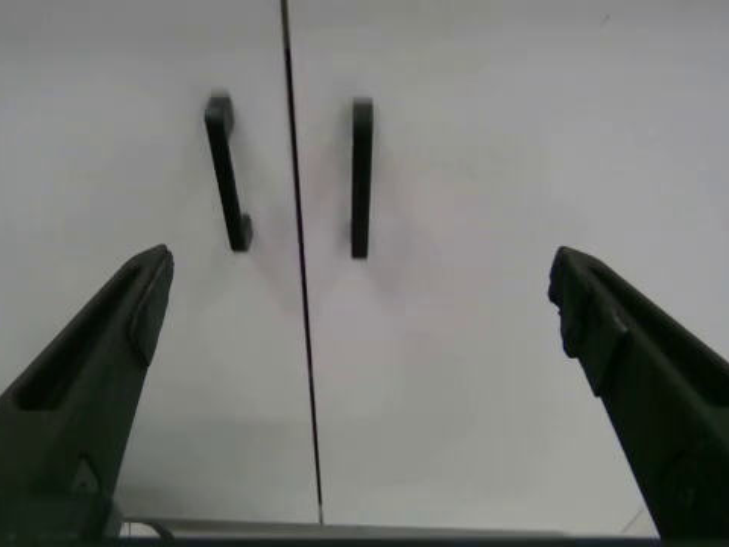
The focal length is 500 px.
Euclidean the surface at x=389, y=506–the surface at x=691, y=436 (cm) = 55.8
camera range to the surface at x=389, y=506 (cm) = 57.8
the surface at x=503, y=73 distance from lens (cm) = 25.7
the surface at x=498, y=67 z-depth (cm) = 25.5
distance camera to the surface at x=424, y=483 (cm) = 54.2
farther object (the surface at x=233, y=70 | the surface at x=691, y=436) = surface at x=233, y=70
the surface at x=477, y=123 distance from lens (cm) = 27.6
Euclidean distance the surface at x=477, y=123 to the surface at x=503, y=73 (cm) = 2.9
